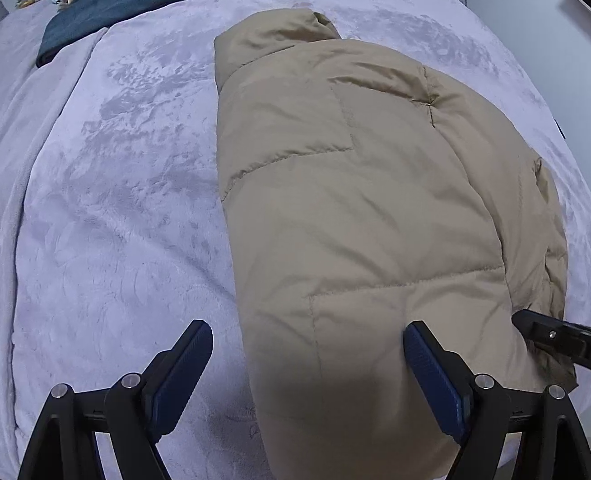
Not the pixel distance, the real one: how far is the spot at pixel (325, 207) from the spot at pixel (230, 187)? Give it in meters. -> 0.062 meters
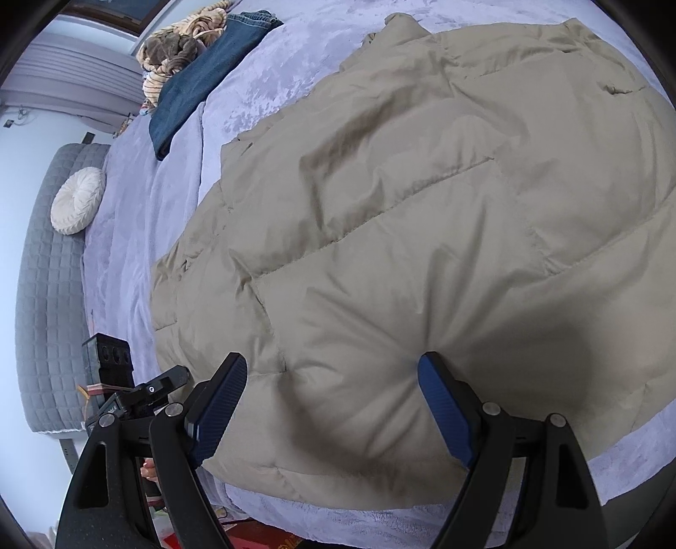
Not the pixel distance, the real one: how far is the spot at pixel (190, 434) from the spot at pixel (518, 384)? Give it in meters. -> 0.132 meters
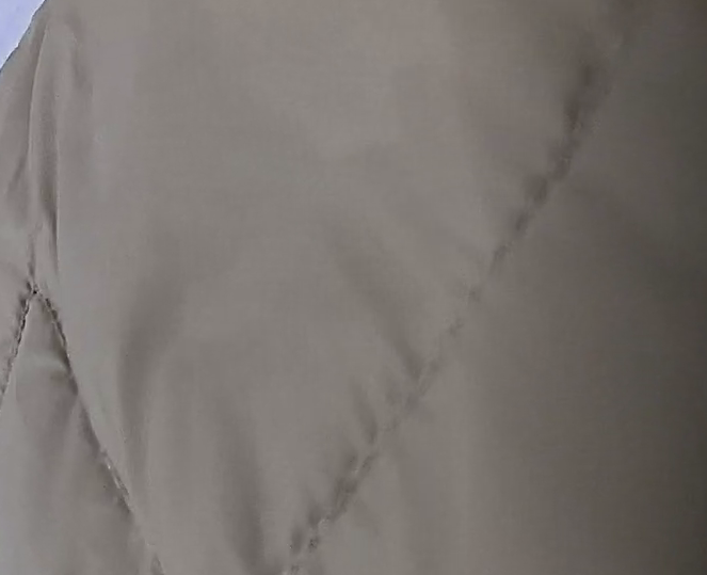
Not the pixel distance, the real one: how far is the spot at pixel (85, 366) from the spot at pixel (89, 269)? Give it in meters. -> 0.011 meters
